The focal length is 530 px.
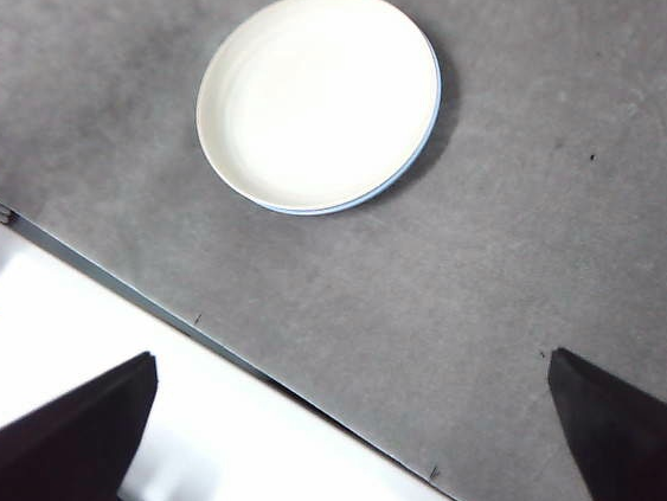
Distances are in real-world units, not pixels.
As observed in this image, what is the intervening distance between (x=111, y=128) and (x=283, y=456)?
1.175ft

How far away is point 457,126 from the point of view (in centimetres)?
42.1

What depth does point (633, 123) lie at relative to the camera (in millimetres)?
378

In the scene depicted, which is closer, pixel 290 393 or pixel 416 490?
pixel 416 490

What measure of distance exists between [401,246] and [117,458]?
316mm

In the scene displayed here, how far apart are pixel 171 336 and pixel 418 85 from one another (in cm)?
28.7

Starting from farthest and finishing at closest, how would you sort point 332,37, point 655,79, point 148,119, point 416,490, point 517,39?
1. point 148,119
2. point 332,37
3. point 517,39
4. point 655,79
5. point 416,490

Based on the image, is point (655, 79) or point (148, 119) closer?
point (655, 79)

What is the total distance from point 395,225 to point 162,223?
0.212 metres

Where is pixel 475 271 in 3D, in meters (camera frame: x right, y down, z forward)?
(0.103, 0.015, 0.383)

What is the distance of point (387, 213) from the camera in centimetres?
41.8

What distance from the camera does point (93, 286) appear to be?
0.486 meters

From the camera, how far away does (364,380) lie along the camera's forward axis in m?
0.386

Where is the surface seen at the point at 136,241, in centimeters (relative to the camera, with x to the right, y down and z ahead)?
(-17.6, -0.9, 48.6)

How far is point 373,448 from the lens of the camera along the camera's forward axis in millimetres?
375

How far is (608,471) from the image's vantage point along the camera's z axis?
98 mm

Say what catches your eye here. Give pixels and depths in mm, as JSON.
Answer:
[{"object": "blue plate", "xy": [421, 147], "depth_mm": 397}, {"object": "white plate", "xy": [316, 98], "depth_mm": 460}, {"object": "tabletop", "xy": [533, 254], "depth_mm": 373}]

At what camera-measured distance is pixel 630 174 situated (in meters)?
0.369
